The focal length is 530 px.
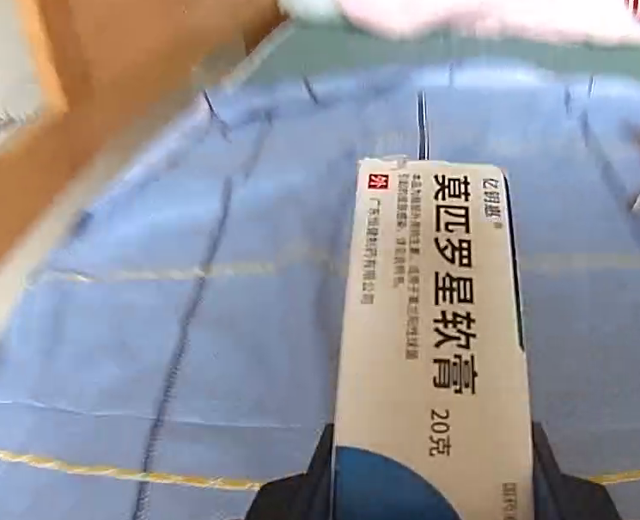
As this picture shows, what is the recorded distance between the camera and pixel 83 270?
1.311 feet

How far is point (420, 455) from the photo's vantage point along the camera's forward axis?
105 millimetres

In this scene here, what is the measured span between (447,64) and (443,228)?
1.748 ft

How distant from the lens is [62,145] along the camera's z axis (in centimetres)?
43.4

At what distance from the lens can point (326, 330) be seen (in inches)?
12.19

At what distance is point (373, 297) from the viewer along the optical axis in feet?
0.424

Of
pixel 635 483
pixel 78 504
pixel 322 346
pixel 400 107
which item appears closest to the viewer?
pixel 635 483

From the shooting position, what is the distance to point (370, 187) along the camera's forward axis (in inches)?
6.00

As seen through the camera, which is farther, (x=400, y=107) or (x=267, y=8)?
(x=267, y=8)

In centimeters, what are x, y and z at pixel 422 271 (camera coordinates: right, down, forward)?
(2.6, 0.3, 13.1)

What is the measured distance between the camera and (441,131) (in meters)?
0.481

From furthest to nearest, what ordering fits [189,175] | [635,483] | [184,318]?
[189,175] → [184,318] → [635,483]

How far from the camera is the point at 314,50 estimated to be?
753 mm

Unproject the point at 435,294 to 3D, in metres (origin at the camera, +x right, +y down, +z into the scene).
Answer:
(0.028, 0.008, 0.126)

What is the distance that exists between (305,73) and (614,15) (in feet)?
1.676

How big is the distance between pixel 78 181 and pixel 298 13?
603 millimetres

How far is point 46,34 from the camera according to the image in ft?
1.302

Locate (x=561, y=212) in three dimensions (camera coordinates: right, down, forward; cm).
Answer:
(17.9, -3.8, 36.7)

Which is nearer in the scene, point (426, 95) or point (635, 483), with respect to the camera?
point (635, 483)

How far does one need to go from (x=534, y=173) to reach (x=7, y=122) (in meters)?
0.443

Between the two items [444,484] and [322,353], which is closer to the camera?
[444,484]

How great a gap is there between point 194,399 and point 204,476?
0.050m

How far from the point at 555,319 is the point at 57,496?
1.007 ft
